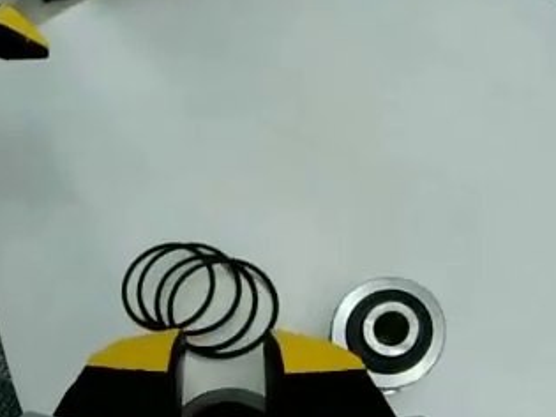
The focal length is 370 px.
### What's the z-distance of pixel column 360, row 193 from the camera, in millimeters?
181 millimeters.

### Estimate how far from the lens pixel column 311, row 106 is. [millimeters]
222 millimeters.

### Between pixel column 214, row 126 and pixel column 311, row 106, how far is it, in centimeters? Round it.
6 centimeters.

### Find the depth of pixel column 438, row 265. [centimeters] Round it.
15 centimeters.

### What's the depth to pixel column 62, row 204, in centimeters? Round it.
19 centimeters.

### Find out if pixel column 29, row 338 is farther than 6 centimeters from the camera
Yes.

